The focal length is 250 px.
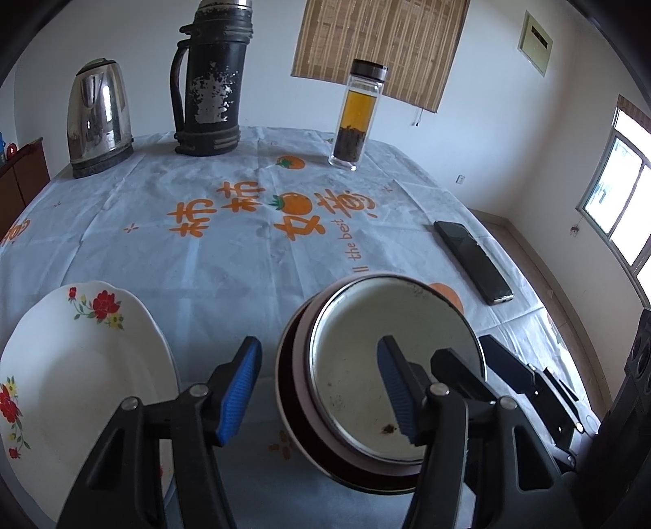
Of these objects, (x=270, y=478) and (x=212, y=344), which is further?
(x=212, y=344)

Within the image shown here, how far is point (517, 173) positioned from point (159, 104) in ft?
11.541

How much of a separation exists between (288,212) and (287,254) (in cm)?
7.8

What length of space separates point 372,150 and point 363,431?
25.01 inches

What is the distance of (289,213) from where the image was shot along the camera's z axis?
297 mm

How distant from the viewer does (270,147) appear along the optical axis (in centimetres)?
45.6

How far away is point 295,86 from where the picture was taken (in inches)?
50.81

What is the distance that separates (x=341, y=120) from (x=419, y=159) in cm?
183.3

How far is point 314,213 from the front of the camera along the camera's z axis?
0.308 meters

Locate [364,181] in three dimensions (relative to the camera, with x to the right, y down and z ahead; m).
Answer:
(0.083, -0.172, 0.415)

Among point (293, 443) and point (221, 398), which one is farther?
point (293, 443)

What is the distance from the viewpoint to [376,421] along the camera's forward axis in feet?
0.408

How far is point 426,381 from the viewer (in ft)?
0.276

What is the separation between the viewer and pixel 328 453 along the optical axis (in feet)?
0.275

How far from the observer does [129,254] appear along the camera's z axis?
0.205m

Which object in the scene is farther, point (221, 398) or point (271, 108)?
point (271, 108)

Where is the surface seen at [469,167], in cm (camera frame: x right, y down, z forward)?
(149.9, -109.5, 194.6)

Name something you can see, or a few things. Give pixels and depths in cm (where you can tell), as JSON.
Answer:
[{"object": "glass tea bottle", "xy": [356, 118]}, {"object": "steel kettle", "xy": [100, 118]}, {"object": "worn black thermos", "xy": [212, 81], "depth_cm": 29.0}]
